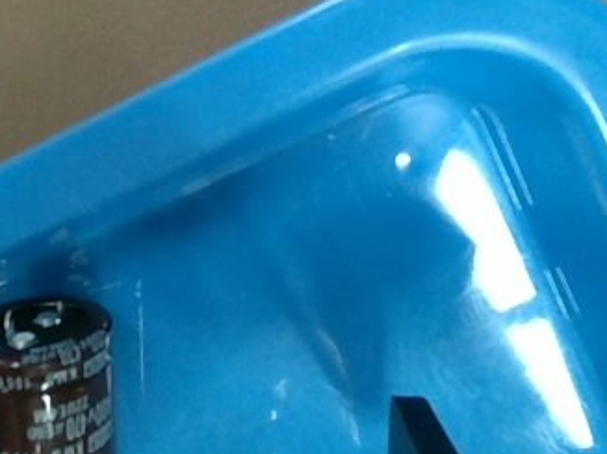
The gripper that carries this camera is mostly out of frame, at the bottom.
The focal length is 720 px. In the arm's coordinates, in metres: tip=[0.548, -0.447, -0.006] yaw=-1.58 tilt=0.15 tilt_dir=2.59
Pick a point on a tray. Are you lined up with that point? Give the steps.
Tray: at (368, 25)
Going straight down, the gripper lands at: (177, 435)
Error right in the image ≈ 0.037 m
Error up in the image ≈ 0.092 m
Image right, in the arm's axes = (cos(yaw), sin(yaw)) = (cos(-1.58), sin(-1.58)) = (-0.009, -1.000)
Image up, in the arm's axes = (-sin(yaw), cos(yaw)) = (1.000, -0.009)
Move = error right × image right + error up × image up = 0.037 × (-0.009, -1.000) + 0.092 × (1.000, -0.009) = (0.092, -0.038) m
New position = tip + move = (0.548, -0.447) + (0.092, -0.038) = (0.640, -0.485) m
Distance to move = √(0.092² + (-0.038)²) = 0.100 m
Lined up (within 0.02 m)? 0.100 ≥ 0.02, so no
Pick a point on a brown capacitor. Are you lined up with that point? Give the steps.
Brown capacitor: at (47, 430)
Going straight down, the gripper lands at: (177, 435)
Error right in the image ≈ -0.020 m
Error up in the image ≈ 0.019 m
Image right, in the arm's axes = (cos(yaw), sin(yaw)) = (cos(-1.58), sin(-1.58)) = (-0.009, -1.000)
Image up, in the arm's axes = (-sin(yaw), cos(yaw)) = (1.000, -0.009)
Move = error right × image right + error up × image up = -0.020 × (-0.009, -1.000) + 0.019 × (1.000, -0.009) = (0.019, 0.020) m
New position = tip + move = (0.548, -0.447) + (0.019, 0.020) = (0.567, -0.427) m
Distance to move = √(0.019² + 0.020²) = 0.028 m
Lined up (within 0.02 m)? 0.028 ≥ 0.02, so no
